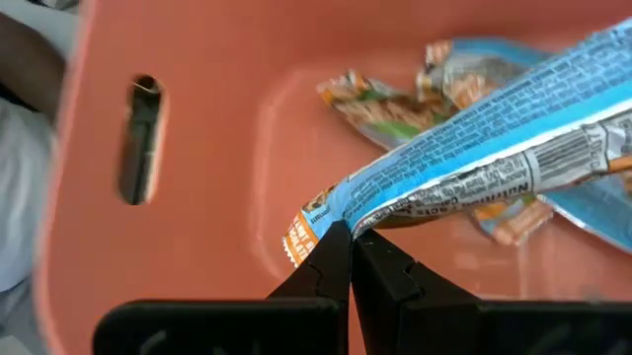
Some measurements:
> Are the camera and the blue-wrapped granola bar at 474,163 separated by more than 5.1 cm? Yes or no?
yes
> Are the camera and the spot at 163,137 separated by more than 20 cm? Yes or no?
no
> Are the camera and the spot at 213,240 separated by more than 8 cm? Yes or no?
yes
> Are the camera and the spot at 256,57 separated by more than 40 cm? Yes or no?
no
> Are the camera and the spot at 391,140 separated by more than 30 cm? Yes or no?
no
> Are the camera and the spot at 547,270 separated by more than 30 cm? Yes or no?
no
